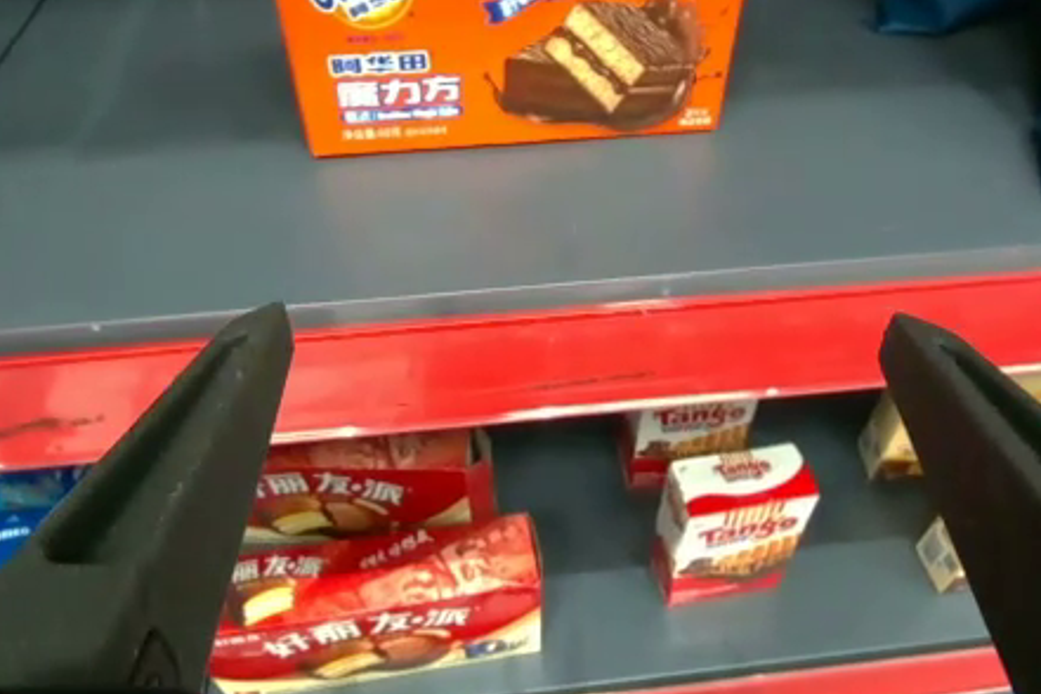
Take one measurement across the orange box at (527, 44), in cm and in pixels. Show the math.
True span: about 17.4 cm
Edges: (286, 44), (732, 44)
Apparent span = 732 - 286 = 446 px
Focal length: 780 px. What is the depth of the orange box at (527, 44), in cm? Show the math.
Depth = focal length * true span / apparent span = 780 * 17.4 / 446 = 30.4 cm
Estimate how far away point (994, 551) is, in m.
0.094
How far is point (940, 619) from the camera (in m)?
0.615
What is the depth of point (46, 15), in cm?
42.1
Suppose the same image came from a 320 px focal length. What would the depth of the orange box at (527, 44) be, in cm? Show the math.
Depth = focal length * true span / apparent span = 320 * 17.4 / 446 = 12.5 cm
